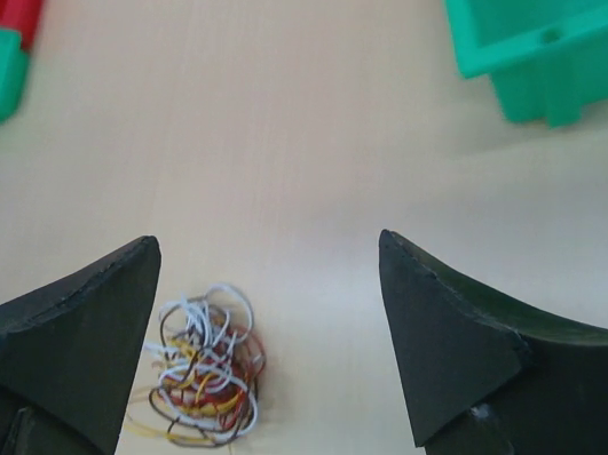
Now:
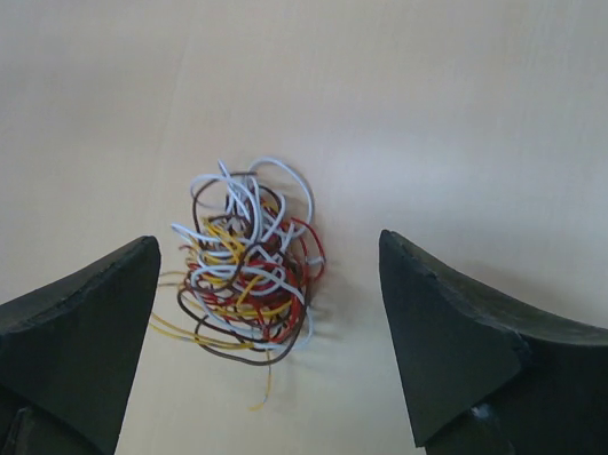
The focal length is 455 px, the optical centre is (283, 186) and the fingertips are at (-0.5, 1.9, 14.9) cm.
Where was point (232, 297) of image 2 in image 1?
[194, 397]
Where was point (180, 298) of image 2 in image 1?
[153, 403]
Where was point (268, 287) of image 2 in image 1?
[220, 383]
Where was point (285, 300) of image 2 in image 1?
[234, 393]
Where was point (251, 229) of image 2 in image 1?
[203, 338]
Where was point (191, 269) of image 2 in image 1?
[161, 378]
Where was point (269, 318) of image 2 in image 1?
[224, 410]
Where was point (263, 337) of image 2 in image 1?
[221, 428]
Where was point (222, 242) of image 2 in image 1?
[182, 351]
